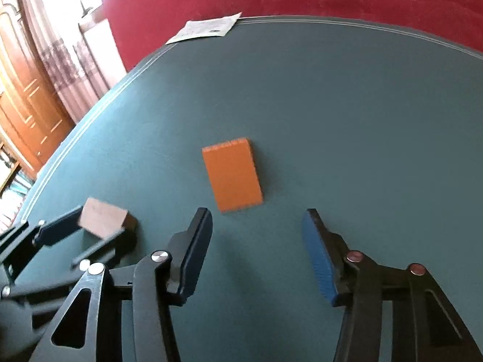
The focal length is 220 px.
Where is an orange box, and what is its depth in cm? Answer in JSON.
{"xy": [229, 164], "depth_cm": 13.7}
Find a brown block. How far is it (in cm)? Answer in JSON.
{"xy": [102, 218], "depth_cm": 13.4}
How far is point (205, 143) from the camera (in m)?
0.185
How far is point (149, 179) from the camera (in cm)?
17.1
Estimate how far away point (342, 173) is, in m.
0.142
